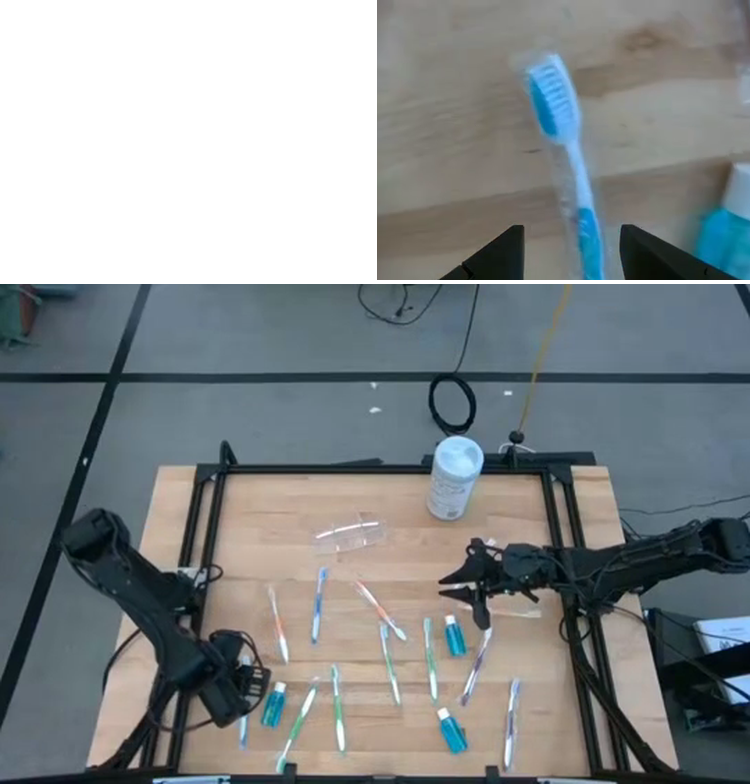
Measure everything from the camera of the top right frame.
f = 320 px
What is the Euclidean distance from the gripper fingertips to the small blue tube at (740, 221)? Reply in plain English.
Straight-line range from the fingertips to the small blue tube at (740, 221): 0.080 meters.
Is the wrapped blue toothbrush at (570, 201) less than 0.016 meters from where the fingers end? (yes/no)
No.
